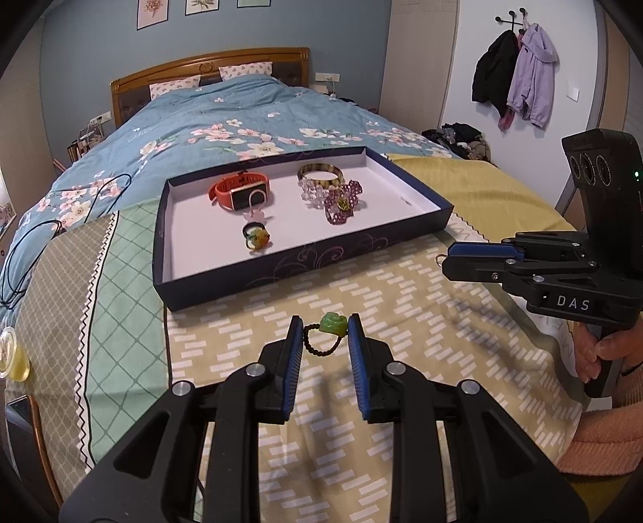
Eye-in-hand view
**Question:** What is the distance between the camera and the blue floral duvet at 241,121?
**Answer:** Roughly 31.5 inches

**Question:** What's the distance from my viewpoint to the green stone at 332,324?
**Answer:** Roughly 4.9 inches

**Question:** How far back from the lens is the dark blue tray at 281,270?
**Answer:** Roughly 7.4 inches

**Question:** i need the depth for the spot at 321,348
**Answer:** Roughly 6.2 inches

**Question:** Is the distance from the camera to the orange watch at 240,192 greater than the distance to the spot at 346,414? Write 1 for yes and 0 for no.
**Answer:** 1

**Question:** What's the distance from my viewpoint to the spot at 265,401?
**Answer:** Roughly 2.7 inches

